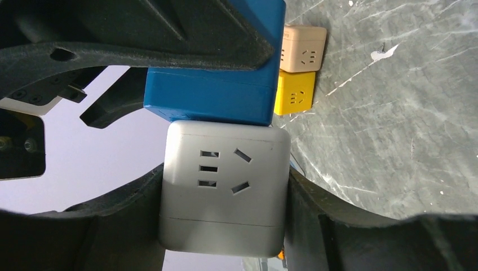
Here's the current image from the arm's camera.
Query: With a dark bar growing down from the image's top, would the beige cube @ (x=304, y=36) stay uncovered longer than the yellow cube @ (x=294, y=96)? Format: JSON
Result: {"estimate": "no"}
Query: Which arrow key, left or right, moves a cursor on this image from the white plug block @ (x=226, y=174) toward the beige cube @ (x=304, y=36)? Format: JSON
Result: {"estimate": "right"}
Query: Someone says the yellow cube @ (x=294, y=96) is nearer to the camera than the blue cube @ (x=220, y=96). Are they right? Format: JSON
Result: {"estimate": "no"}
